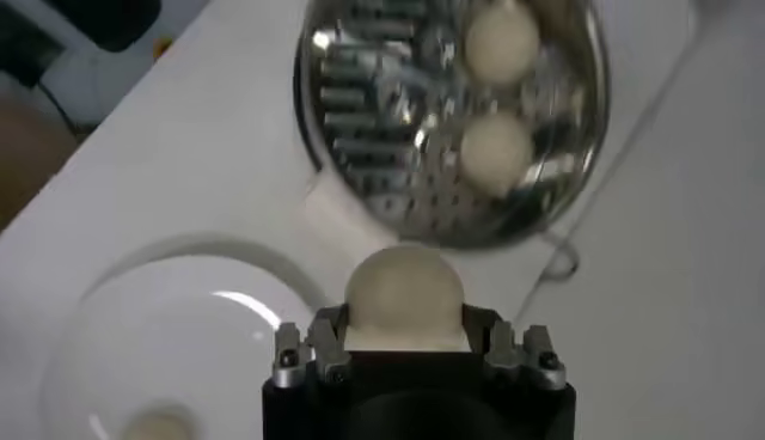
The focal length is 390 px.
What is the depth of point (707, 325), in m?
0.517
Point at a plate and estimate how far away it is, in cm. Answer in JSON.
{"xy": [165, 347], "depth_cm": 46.5}
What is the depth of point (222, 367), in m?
0.487
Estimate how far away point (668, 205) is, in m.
0.559
